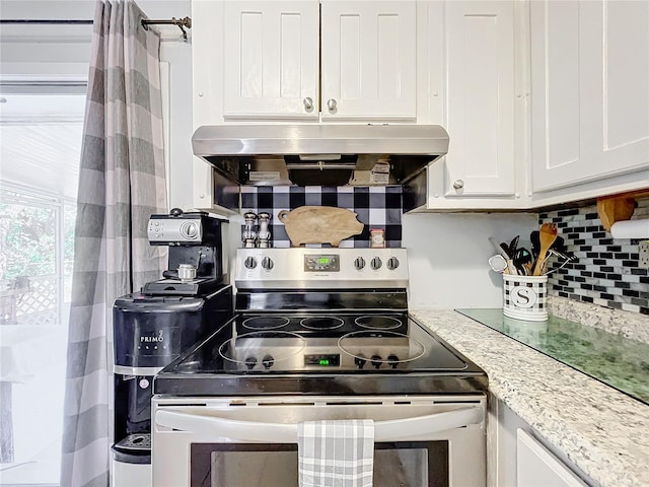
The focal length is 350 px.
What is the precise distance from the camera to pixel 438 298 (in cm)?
153

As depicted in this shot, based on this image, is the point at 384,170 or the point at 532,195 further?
the point at 384,170

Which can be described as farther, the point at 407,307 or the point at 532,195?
the point at 407,307

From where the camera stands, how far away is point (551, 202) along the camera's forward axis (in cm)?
112

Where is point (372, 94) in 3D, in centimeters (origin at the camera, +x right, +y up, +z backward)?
(16, 50, -120)

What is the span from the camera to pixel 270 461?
808 mm

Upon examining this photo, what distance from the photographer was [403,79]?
1.20 meters

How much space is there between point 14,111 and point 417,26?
1.67 m

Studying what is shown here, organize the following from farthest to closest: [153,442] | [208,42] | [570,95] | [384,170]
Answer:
[384,170] → [208,42] → [570,95] → [153,442]

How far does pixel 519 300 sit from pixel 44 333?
1947 mm

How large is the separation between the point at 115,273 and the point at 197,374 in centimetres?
65

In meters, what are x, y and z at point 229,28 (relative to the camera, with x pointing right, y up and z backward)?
(-0.32, 0.72, -1.18)

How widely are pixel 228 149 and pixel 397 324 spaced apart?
85cm

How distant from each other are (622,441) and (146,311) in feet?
3.53

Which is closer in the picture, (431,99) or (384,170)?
(431,99)

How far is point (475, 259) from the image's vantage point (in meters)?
1.54

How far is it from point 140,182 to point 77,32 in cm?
72

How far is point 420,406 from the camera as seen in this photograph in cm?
81

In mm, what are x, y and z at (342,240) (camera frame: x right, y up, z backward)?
(76, 11, -1513)

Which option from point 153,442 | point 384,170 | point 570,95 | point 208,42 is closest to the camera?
point 153,442

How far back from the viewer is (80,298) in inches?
49.0

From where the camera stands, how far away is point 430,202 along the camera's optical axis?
124 centimetres

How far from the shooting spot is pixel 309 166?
131 centimetres
